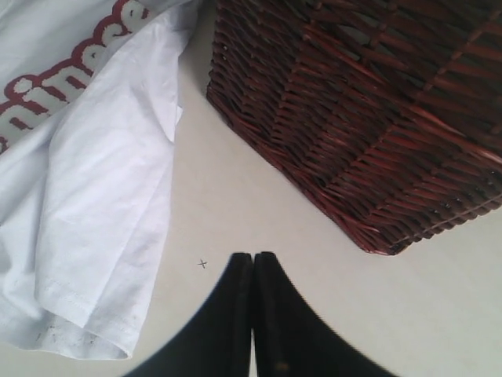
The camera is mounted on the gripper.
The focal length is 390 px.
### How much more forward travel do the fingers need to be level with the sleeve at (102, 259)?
~0.181 meters

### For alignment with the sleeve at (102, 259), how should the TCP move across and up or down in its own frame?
left 0.122 meters and down 0.105 meters

